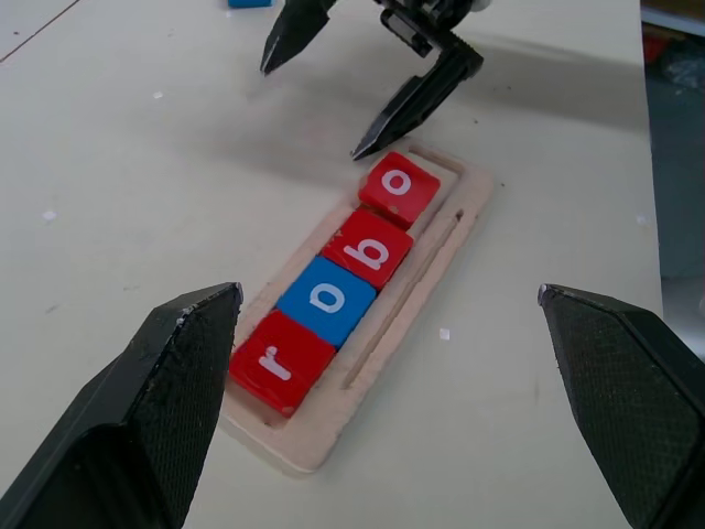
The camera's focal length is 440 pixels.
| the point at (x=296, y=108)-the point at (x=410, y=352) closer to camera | the point at (x=410, y=352) |
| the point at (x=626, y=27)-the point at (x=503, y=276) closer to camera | the point at (x=503, y=276) |
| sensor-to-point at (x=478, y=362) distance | 18.0 cm |
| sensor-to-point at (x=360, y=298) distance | 18.3 cm |
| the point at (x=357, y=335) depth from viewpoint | 17.9 cm |
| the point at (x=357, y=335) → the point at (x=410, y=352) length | 2.3 cm |
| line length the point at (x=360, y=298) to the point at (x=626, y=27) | 32.1 cm |
